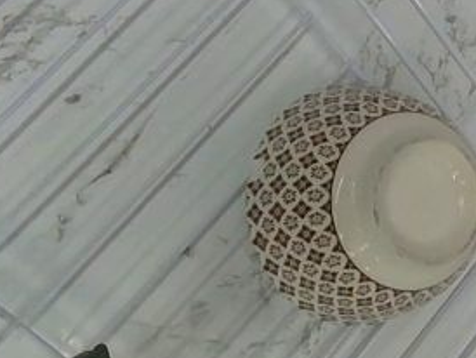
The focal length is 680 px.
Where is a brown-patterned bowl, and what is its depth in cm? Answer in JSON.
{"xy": [363, 204], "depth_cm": 26.7}
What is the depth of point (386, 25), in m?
0.356
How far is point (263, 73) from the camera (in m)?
0.331
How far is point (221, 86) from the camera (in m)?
0.323
